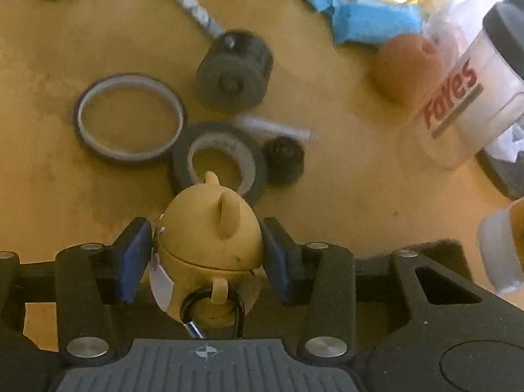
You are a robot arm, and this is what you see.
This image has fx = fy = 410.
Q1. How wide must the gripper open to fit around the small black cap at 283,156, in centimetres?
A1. The small black cap at 283,156: about 3.1 cm.

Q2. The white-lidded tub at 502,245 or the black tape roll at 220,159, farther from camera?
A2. The black tape roll.

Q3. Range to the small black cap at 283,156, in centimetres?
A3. I'd estimate 30.8 cm.

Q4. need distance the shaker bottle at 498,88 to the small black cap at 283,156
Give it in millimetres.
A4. approx 188 mm

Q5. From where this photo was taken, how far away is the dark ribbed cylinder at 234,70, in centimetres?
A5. That's 31.2 cm.

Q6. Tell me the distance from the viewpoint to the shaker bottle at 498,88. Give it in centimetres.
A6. Roughly 26.2 cm.

